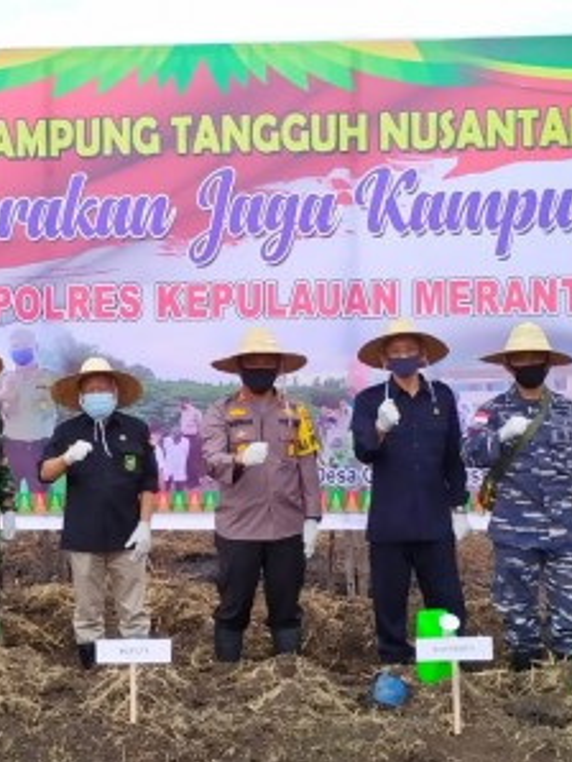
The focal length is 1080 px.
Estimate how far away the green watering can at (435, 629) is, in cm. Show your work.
Opposite edges: (434, 608), (434, 684)
Physical size ≈ 33.1 cm
Size in pixels = 684 − 608 = 76 px
Depth = focal length × physical size / size in pixels = 1080 × 33.1 / 76 = 470.4 cm
